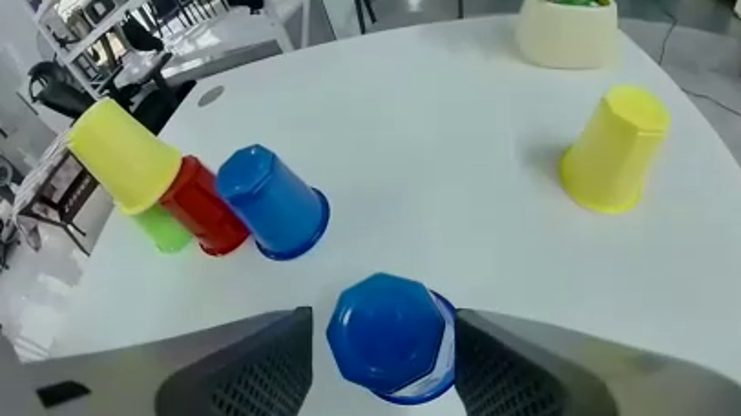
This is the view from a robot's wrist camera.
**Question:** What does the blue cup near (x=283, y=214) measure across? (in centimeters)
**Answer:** 5.0 centimeters

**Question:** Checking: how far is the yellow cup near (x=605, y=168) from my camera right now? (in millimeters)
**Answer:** 160 millimeters

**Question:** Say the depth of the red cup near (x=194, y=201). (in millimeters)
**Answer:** 190 millimeters

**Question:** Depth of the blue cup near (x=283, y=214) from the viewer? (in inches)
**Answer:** 7.5 inches

